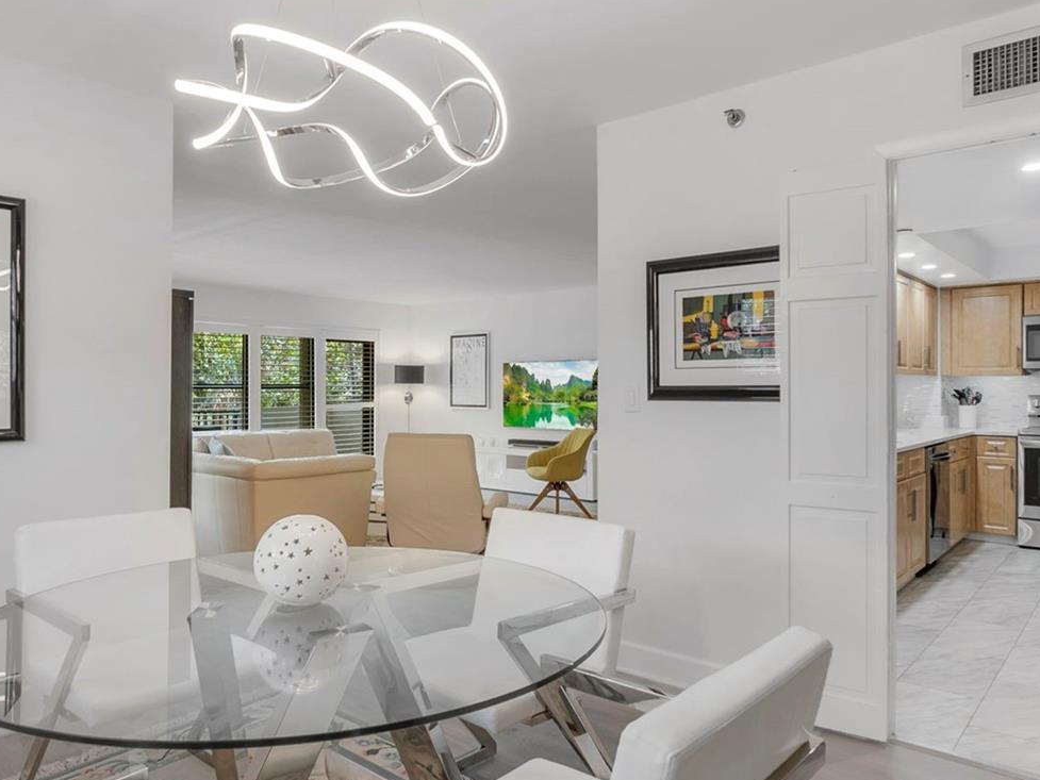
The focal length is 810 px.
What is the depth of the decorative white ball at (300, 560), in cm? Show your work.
Opposite edges: (253, 560), (348, 560)
Actual span ≈ 21.4 cm
Span in pixels = 348 - 253 = 95 px
Distance = focal length × actual span / span in pixels = 810 × 21.4 / 95 = 182.5 cm
